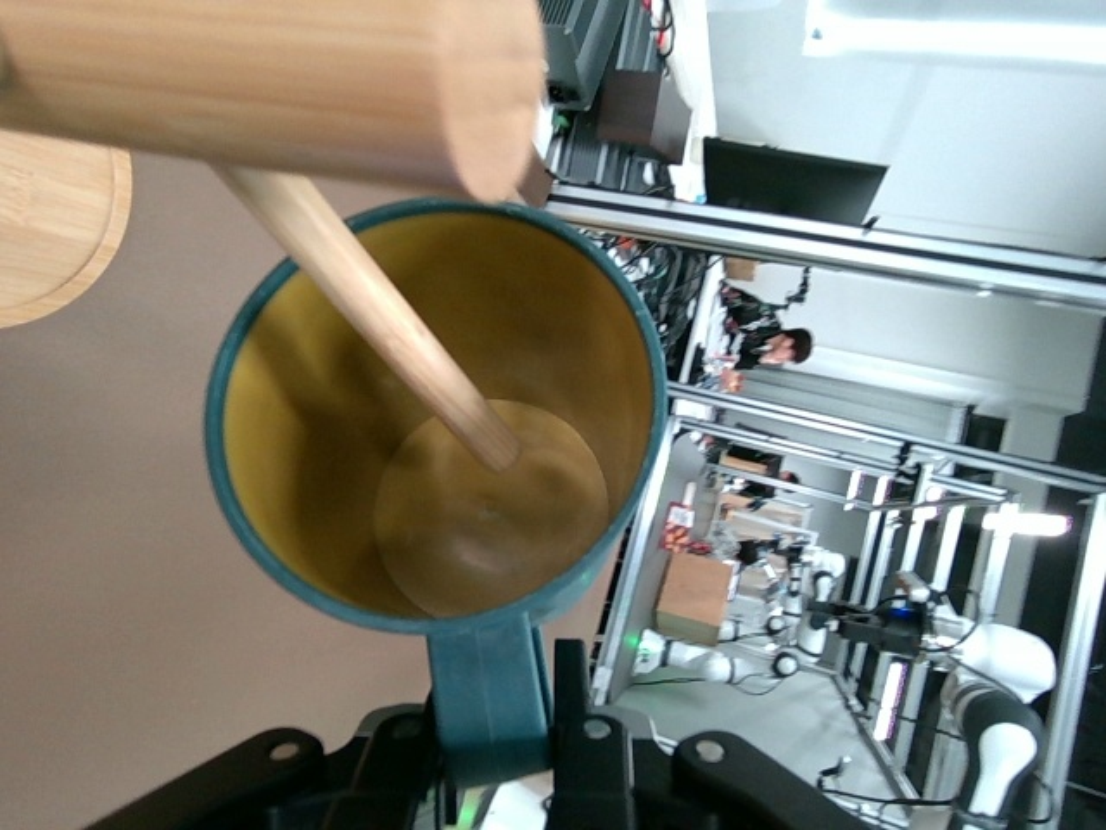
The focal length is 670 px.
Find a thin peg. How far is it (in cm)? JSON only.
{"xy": [372, 319], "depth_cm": 11.3}
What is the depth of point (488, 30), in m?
0.070
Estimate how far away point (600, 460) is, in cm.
17.9
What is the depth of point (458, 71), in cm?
6.7
